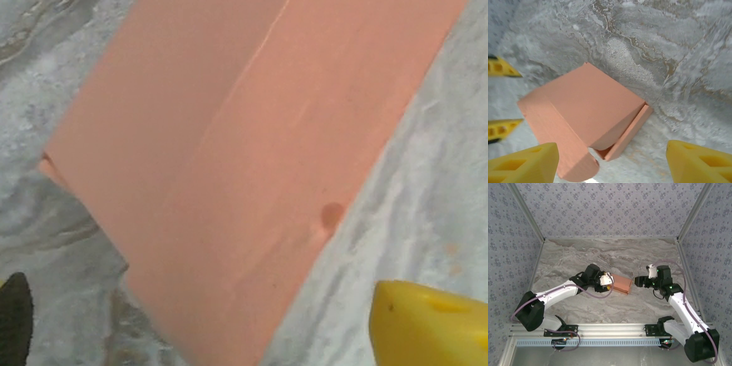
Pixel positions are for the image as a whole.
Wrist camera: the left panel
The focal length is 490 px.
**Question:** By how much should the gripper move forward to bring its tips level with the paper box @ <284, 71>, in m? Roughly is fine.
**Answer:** about 0.04 m

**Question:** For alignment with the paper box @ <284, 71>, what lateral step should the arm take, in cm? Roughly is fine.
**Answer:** right by 2 cm

